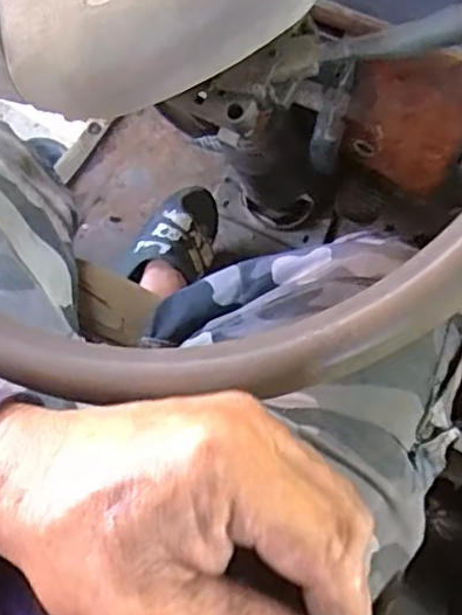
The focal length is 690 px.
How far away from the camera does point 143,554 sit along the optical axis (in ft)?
0.728

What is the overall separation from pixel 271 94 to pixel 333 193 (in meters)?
0.586

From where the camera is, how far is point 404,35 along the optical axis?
0.393 m

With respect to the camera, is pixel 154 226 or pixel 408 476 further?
pixel 154 226

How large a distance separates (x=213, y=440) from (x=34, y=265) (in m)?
0.346

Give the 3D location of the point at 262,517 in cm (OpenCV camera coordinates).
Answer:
(0.8, 6.1, 22.2)

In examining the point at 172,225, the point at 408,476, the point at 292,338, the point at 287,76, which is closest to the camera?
the point at 292,338

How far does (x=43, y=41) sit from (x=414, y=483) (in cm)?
34.4

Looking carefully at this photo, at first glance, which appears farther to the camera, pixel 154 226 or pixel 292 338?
pixel 154 226

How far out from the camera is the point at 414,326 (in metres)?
0.309

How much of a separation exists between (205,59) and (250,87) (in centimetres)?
4.3

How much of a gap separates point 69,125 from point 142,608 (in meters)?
1.131

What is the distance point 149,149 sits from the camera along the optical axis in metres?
1.068

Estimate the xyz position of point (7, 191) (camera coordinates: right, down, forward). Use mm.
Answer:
(-186, -97, 551)

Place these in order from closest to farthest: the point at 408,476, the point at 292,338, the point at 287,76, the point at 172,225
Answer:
1. the point at 292,338
2. the point at 287,76
3. the point at 408,476
4. the point at 172,225

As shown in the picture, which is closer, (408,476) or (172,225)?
(408,476)

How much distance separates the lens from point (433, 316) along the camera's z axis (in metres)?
0.308

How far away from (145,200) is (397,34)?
0.693 meters

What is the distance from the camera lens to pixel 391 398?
1.518ft

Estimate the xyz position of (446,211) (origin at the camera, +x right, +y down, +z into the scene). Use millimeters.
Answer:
(289, -137, 970)

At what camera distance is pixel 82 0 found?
0.354m

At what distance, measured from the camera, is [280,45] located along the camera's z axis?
405 mm

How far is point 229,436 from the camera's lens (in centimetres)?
22.7
